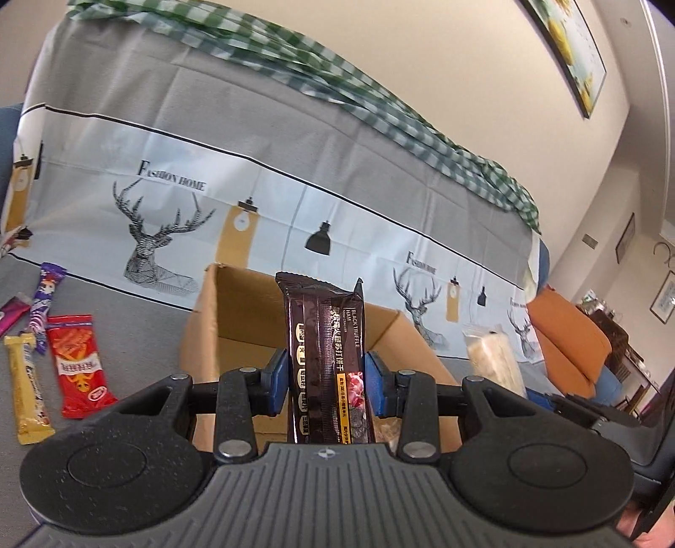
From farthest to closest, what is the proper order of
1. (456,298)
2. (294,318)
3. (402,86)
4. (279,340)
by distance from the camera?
(456,298) > (402,86) > (279,340) > (294,318)

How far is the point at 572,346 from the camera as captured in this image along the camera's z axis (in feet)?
3.277

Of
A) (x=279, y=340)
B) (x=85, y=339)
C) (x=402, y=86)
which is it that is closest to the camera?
(x=85, y=339)

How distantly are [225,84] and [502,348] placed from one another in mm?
573

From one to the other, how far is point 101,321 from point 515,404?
407 mm

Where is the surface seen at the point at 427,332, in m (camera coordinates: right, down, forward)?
(0.246, 0.125, 0.754)

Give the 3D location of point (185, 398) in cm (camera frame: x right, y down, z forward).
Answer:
(-4.1, 3.3, 7.9)

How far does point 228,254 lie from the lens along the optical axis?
0.545m

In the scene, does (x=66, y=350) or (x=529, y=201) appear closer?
(x=66, y=350)

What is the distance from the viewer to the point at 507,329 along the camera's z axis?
39.98 inches

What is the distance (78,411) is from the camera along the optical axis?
0.200 meters

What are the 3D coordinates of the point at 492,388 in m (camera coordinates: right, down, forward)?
(0.050, 0.033, 0.083)

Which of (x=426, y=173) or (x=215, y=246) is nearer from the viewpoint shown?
(x=215, y=246)

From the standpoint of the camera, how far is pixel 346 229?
66.5 centimetres

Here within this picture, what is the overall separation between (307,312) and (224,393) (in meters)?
0.075

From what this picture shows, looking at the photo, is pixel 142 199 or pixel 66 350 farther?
pixel 142 199

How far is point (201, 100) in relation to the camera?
1.475ft

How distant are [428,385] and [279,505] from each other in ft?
0.196

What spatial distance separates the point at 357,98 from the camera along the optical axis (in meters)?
0.571

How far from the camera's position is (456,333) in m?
0.829

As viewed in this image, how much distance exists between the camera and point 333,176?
0.616 m

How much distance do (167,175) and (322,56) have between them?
0.473 metres

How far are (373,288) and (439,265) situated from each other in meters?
0.242
